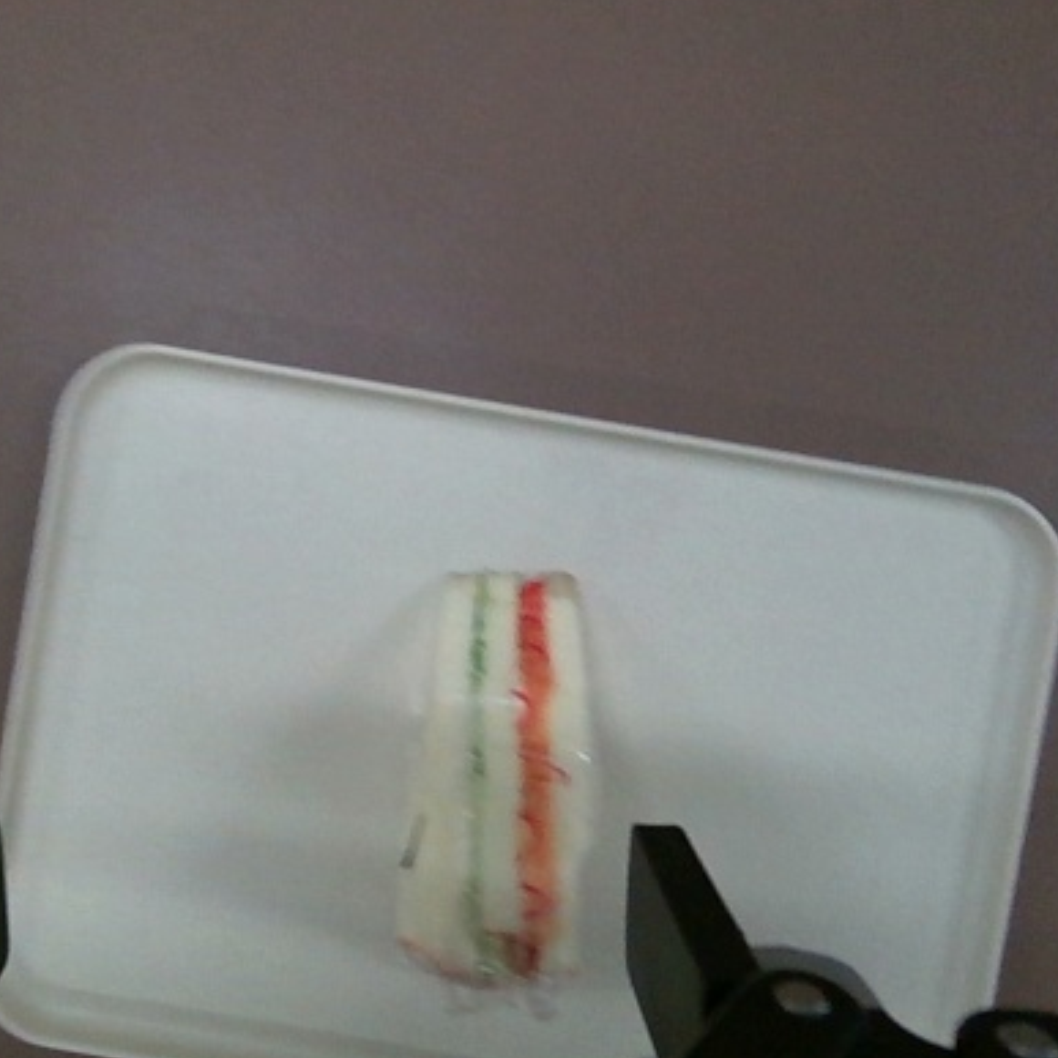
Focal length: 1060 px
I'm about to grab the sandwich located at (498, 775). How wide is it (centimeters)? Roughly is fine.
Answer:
6 centimeters, roughly.
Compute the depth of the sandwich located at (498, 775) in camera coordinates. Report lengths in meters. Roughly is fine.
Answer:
Looks like 0.33 meters.
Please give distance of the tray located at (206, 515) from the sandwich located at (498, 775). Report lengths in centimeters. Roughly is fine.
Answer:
Straight line: 15 centimeters.
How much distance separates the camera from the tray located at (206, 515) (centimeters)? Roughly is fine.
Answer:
Somewhere near 40 centimeters.
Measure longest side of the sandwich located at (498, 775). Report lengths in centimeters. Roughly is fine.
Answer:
Estimated 13 centimeters.
